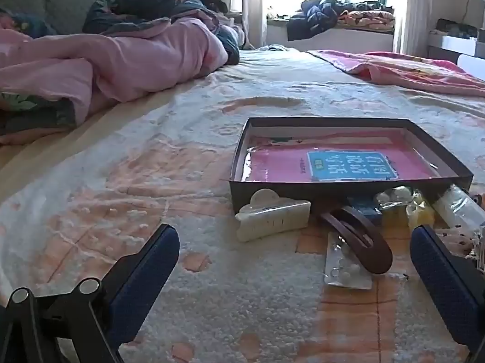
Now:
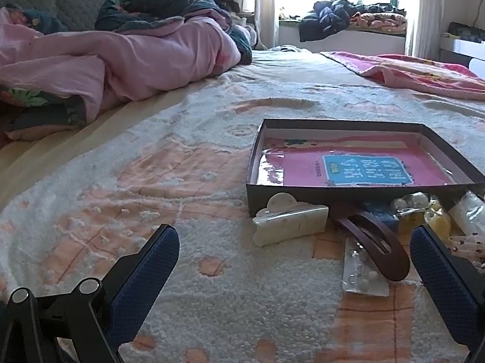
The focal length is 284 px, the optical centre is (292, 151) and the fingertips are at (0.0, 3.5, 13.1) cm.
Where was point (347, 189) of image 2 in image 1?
[331, 185]
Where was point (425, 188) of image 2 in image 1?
[409, 182]
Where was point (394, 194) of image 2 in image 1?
[377, 189]
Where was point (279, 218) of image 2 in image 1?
[261, 214]
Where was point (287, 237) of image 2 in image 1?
[270, 232]
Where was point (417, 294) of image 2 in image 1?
[400, 287]
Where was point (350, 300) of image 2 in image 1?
[332, 293]
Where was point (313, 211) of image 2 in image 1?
[295, 206]
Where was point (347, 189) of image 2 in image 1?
[331, 184]
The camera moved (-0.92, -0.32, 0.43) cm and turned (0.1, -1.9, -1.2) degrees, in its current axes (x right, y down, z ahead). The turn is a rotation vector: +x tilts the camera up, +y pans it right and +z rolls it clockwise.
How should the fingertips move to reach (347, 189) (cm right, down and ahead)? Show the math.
Match in image 1: (331, 185)
Lens distortion: small
Without the rotation = (331, 185) rotated by (-0.1, 1.9, 1.2) degrees = (340, 187)
Parallax in x = 340 - 347 = -7 px, too small to triangulate
Depth by eye: about 29.0 cm
Right of the camera: about 5.8 cm
Down from the camera: about 4.0 cm
Offset = (right, down, depth) - fingertips = (5.8, 4.0, 29.0) - (0.0, 3.5, 13.1) = (5.8, 0.5, 15.9) cm
Is that point where the fingertips would close? no
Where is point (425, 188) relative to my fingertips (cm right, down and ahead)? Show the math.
Match in image 1: (409, 182)
Lens distortion: too large to triangulate
Depth by eye: about 29.3 cm
Right of the camera: about 15.0 cm
Down from the camera: about 4.2 cm
Offset = (right, down, depth) - fingertips = (15.0, 4.2, 29.3) - (0.0, 3.5, 13.1) = (15.0, 0.7, 16.2) cm
Is that point where the fingertips would close? no
